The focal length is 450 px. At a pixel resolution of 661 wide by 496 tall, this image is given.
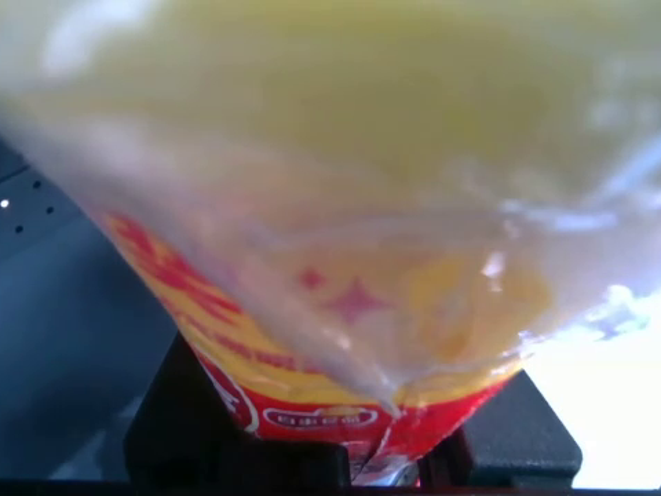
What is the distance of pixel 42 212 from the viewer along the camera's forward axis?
11.86 inches

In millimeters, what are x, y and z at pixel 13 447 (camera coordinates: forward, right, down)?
(217, -166, 104)

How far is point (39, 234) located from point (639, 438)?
0.500 meters

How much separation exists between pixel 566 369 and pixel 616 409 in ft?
0.152

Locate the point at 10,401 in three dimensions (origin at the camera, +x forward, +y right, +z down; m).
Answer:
(0.233, -0.179, 0.086)

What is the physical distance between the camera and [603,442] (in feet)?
1.290

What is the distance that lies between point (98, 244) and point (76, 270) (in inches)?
1.04

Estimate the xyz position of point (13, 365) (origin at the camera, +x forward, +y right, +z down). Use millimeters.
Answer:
(246, -187, 70)

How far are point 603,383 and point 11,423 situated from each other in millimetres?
455

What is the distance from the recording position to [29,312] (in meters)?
0.270

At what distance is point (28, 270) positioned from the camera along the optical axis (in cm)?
28.8

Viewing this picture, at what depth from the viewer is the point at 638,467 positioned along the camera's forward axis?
1.248ft

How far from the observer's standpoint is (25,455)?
8.48 inches

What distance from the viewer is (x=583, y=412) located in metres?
0.404

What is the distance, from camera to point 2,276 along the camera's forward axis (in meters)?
0.281

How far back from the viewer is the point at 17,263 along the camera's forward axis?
29.0cm

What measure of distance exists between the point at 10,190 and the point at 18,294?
0.069 metres
